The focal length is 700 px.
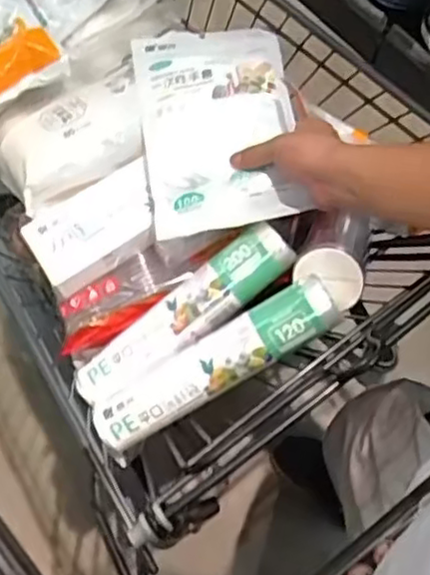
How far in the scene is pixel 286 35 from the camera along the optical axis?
774 millimetres

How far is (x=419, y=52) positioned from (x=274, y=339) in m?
1.112

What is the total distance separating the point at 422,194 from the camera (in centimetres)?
54.1

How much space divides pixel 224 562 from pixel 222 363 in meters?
0.831

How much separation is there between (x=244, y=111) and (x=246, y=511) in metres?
0.860

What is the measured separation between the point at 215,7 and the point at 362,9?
805mm

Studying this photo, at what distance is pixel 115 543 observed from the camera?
53.2 centimetres

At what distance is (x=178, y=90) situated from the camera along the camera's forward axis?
0.737 m

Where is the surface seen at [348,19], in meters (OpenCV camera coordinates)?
(0.318, -0.636, 1.624)

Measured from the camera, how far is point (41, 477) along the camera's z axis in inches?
54.26

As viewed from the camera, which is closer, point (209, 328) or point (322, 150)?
point (322, 150)

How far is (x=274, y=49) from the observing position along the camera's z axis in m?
0.769

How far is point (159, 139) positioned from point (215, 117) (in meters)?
0.062

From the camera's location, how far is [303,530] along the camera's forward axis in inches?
54.17

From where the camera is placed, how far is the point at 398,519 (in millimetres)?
504

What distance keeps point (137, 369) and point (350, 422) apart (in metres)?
0.266

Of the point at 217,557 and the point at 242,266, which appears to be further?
the point at 217,557

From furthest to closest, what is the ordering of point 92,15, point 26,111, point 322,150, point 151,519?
point 92,15
point 26,111
point 322,150
point 151,519

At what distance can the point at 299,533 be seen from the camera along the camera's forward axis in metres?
1.375

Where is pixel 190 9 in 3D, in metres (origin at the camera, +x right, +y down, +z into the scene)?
(-0.033, -0.373, 0.914)

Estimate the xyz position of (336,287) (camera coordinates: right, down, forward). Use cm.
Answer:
(11.7, 0.0, 68.3)

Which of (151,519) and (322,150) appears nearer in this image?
(151,519)

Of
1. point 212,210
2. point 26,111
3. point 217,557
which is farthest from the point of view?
point 217,557
